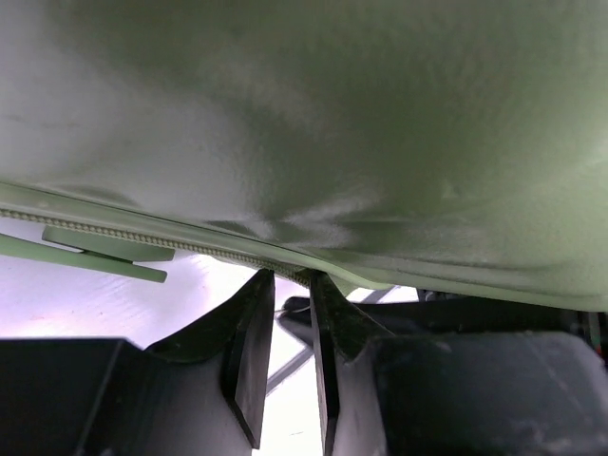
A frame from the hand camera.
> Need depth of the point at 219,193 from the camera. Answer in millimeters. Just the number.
97
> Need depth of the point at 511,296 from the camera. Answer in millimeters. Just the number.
142
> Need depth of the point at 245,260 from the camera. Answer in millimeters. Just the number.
139
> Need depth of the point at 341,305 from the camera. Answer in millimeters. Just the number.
103
